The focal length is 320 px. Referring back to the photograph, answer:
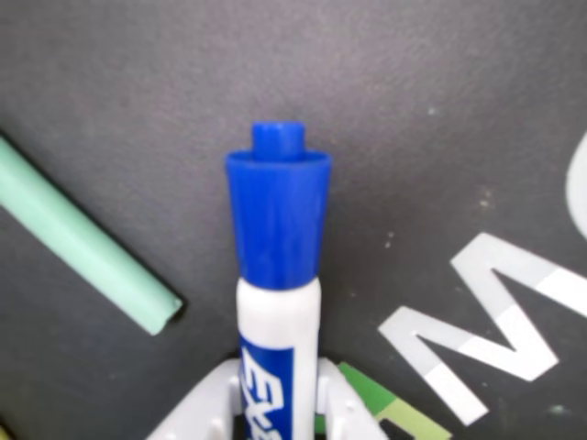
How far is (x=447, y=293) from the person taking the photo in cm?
7.4

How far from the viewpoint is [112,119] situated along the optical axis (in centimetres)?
6.5

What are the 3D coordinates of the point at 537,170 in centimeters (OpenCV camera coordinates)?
(4.8, -1.0, 6.2)

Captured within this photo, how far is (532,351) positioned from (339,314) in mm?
48

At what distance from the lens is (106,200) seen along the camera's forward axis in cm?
7.2

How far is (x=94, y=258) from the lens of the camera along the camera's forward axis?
69 mm

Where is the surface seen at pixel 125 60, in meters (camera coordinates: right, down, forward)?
(-0.032, -0.032, 0.061)

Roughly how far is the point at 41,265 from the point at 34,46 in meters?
0.05

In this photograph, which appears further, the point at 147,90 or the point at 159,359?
the point at 159,359

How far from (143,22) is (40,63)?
0.02m

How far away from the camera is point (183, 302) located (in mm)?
81

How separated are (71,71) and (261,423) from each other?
8.4 centimetres

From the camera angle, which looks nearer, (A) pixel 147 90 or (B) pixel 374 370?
(A) pixel 147 90

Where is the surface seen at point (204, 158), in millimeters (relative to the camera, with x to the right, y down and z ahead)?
(-18, -14, 67)

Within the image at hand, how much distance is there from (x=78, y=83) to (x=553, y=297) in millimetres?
111

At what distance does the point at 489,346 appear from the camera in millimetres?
78

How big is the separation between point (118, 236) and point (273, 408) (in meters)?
0.05

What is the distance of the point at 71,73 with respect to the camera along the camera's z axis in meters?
0.06

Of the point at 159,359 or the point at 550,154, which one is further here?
the point at 159,359

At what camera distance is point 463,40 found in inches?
2.18

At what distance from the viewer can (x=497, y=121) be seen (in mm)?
60
